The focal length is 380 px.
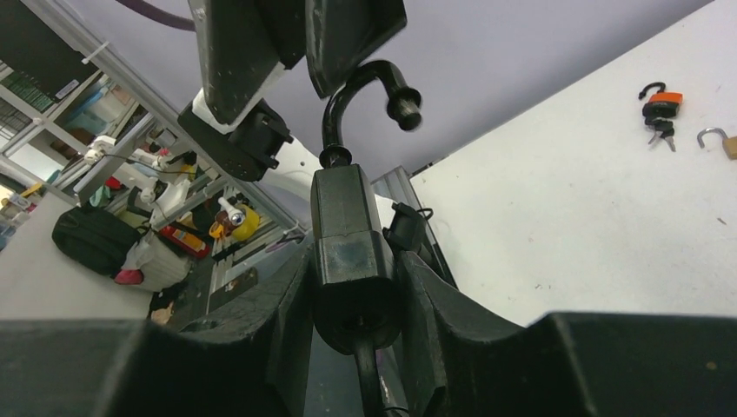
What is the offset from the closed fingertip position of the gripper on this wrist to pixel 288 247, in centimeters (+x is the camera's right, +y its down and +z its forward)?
(-18.3, 7.7, 76.3)

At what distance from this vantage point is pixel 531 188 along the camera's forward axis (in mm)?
663

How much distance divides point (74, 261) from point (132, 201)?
1.095 m

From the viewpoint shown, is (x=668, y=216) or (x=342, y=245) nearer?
(x=342, y=245)

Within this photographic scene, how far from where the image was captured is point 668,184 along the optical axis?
21.30 inches

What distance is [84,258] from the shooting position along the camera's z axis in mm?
2242

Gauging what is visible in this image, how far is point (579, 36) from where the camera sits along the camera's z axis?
73.8 cm

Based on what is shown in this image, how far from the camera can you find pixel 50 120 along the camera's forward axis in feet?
7.056

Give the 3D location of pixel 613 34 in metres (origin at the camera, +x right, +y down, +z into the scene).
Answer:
(0.495, -0.348, 0.747)

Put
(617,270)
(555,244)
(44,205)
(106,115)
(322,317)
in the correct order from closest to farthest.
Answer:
(322,317) → (617,270) → (555,244) → (44,205) → (106,115)

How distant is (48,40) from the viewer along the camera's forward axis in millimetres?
679

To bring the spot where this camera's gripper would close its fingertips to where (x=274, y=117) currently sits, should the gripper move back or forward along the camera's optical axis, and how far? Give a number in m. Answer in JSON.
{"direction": "forward", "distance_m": 0.367}

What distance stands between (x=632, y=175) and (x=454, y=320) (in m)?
0.642

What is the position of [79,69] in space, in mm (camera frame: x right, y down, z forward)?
(-563, -272, 733)

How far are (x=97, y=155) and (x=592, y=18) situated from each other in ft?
4.577

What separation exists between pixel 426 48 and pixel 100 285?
2535 millimetres

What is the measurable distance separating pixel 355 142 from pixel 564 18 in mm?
470

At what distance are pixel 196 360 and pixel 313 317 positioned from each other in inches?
2.93

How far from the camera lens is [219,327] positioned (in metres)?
0.071

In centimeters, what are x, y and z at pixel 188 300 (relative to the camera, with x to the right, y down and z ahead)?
(-115.0, 59.7, 242.9)

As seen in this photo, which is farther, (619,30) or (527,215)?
(619,30)

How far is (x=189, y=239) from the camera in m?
2.566

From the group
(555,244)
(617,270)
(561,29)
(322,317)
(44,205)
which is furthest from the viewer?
(44,205)

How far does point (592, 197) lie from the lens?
592mm

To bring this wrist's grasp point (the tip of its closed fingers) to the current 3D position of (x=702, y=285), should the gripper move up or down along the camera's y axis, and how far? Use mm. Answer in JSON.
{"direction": "down", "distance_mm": 75}

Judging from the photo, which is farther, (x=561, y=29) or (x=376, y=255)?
(x=561, y=29)

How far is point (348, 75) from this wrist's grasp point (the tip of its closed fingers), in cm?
7.3
